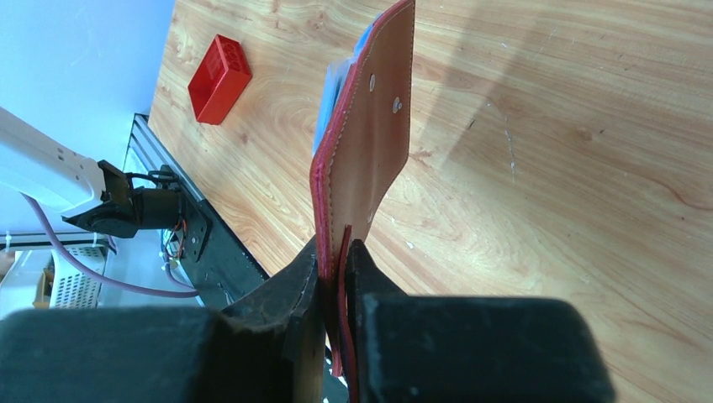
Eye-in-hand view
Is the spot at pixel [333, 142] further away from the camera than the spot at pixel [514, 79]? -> no
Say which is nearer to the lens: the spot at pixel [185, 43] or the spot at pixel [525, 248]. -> the spot at pixel [525, 248]
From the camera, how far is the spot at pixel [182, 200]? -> 21.7 in
